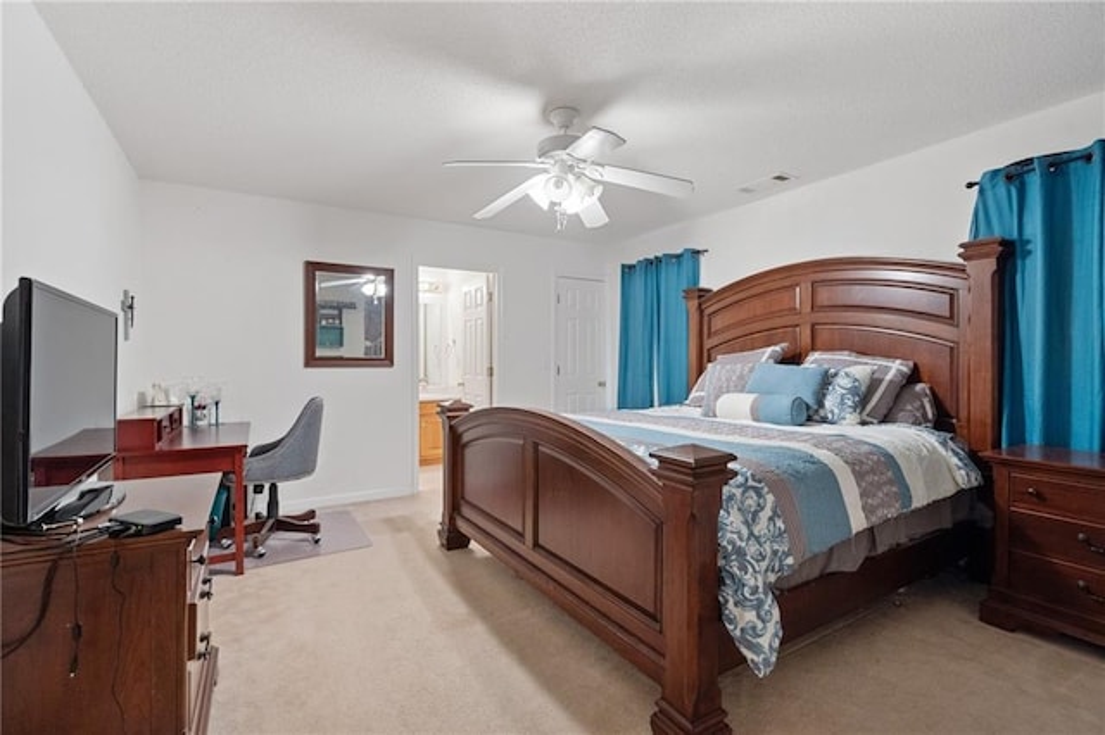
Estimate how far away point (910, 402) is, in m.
2.98
